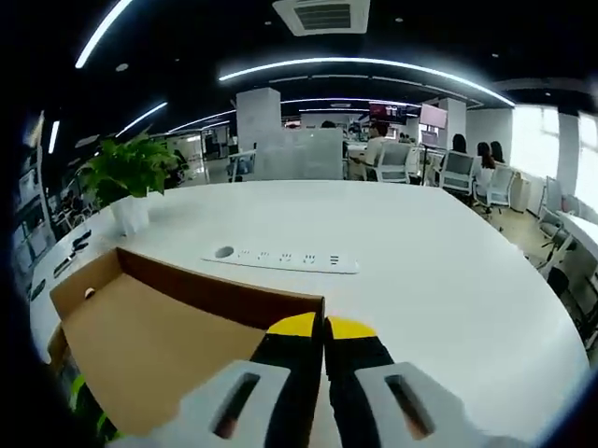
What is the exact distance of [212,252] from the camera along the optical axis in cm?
35.9

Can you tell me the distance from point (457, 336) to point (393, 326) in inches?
3.56

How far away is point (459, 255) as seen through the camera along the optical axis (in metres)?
0.32

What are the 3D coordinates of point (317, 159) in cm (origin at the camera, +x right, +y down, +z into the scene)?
(1.1, -33.4, 91.1)

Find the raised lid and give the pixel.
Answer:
(140,340)

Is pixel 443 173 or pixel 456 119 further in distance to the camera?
pixel 456 119

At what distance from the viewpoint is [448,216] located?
19.40 inches

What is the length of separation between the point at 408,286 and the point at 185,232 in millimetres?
523

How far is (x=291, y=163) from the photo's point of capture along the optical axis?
0.93 m

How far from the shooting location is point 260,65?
8.516 ft

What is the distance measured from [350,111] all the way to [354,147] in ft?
9.07

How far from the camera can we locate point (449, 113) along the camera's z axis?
3.79 meters

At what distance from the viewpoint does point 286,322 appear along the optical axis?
9.3cm

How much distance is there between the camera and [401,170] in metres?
2.30

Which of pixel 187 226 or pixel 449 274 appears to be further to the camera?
pixel 187 226

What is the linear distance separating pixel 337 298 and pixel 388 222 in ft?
0.90

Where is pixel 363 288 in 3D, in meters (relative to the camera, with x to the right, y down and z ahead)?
(0.071, 0.088, 0.269)
